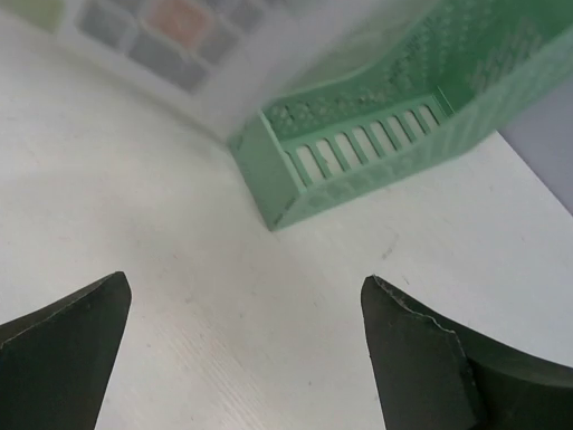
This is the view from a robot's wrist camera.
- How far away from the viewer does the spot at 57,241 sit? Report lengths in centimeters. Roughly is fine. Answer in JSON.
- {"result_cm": 35}
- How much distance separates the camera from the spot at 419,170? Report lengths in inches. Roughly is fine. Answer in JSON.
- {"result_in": 18}
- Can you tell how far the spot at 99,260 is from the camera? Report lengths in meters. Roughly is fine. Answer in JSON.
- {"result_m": 0.35}
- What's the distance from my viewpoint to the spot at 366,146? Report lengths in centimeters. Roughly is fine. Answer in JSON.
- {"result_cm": 47}
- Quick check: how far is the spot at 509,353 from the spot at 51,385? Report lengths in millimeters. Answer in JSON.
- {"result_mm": 97}
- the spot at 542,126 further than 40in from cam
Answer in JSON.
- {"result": false}
